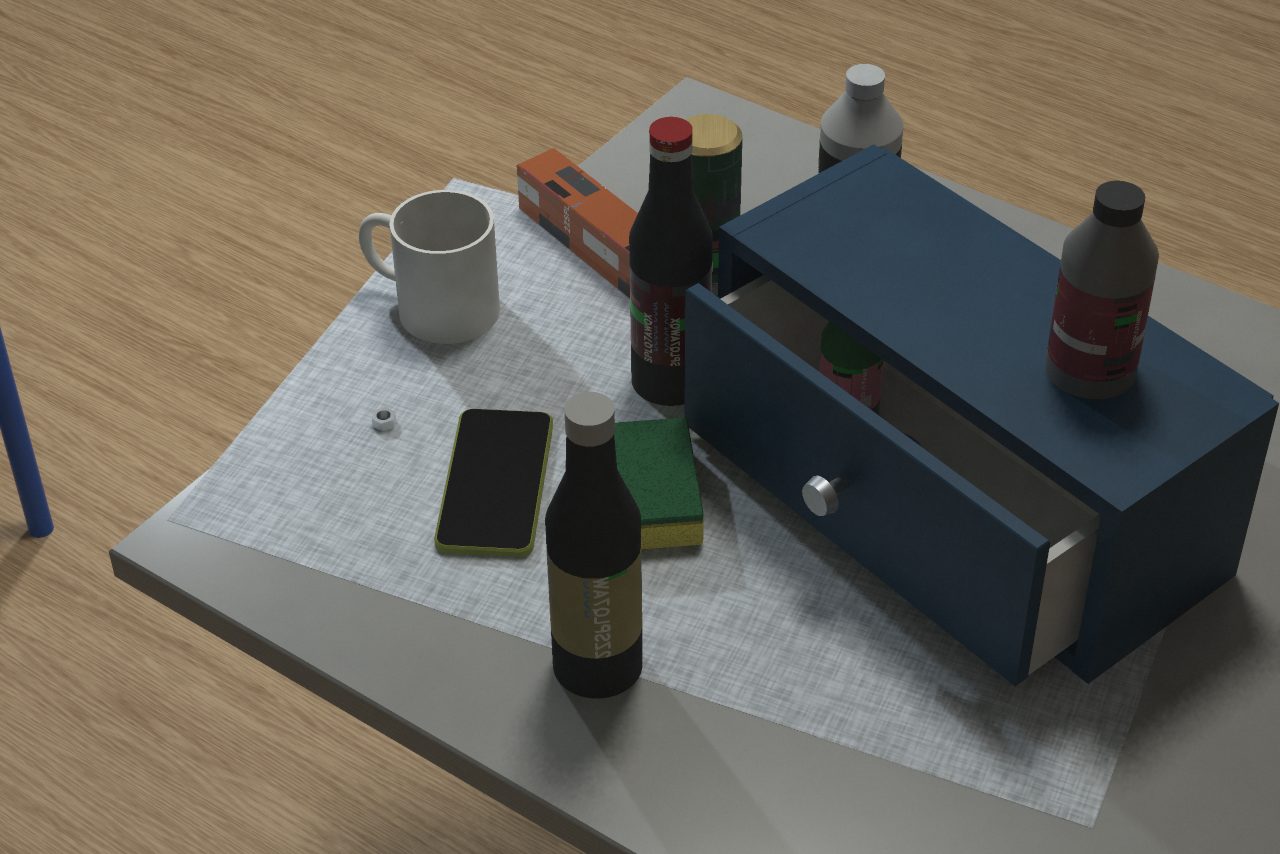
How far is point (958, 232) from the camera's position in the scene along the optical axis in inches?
61.72

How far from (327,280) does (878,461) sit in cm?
151.0

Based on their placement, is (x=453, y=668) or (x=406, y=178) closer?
(x=453, y=668)

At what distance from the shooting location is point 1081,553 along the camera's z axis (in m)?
1.415

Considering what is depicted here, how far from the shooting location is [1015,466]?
1601 millimetres

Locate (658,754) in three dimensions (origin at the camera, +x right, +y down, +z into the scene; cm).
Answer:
(1.2, 21.0, 143.5)

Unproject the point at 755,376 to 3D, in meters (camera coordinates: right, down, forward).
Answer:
(0.079, -0.035, 1.530)

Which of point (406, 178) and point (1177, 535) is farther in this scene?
point (406, 178)

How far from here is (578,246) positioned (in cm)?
179.9

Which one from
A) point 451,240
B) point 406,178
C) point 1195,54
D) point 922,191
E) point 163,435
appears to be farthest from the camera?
point 1195,54

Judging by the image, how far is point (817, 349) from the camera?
5.522ft

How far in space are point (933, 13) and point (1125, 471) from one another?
6.582ft

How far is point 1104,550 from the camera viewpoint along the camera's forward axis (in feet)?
4.577

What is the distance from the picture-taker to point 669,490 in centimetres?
156.6

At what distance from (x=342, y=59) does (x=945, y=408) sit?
5.834ft

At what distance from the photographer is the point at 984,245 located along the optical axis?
1.557 meters

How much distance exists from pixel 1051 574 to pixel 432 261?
1.775 ft
